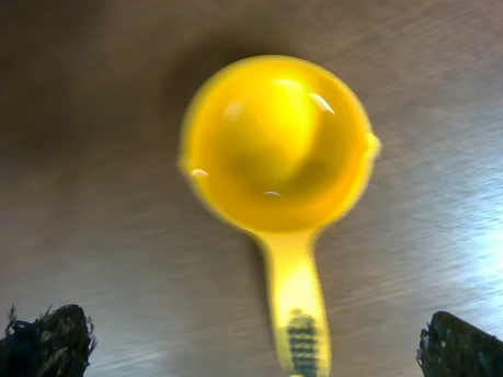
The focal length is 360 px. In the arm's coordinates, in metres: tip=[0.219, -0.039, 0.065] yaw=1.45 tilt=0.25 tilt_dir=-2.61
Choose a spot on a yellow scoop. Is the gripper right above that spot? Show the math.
Yellow scoop: pixel (281, 144)
Going straight down, the gripper lands at: (284, 237)
Offset right in the picture ≈ -0.002 m
Offset up in the picture ≈ 0.042 m
Picture right, in the arm's axes = (cos(yaw), sin(yaw)) = (cos(1.45), sin(1.45)) = (0.121, 0.993)
Picture up, in the arm's axes = (-sin(yaw), cos(yaw)) = (-0.993, 0.121)
Move = offset right × picture right + offset up × picture up = -0.002 × (0.121, 0.993) + 0.042 × (-0.993, 0.121) = (-0.042, 0.003) m
Target = tip + move = (0.219, -0.039) + (-0.042, 0.003) = (0.177, -0.036) m
Distance to move = √((-0.042)² + 0.003²) = 0.042 m
Lined up (within 0.02 m)? 0.042 ≥ 0.02, so no
